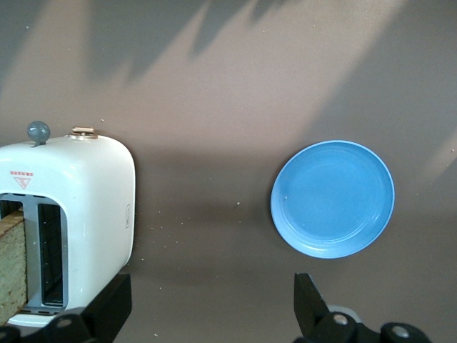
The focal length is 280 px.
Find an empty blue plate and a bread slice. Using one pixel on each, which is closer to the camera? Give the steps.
Empty blue plate: at (333, 199), depth: about 46.4 cm
Bread slice: at (11, 265), depth: about 29.4 cm
Depths: 29.4 < 46.4
Answer: bread slice
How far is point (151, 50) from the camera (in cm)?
42.1
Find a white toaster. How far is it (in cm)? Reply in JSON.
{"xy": [86, 207], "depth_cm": 30.8}
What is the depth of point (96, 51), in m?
0.422
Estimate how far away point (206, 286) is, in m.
0.505
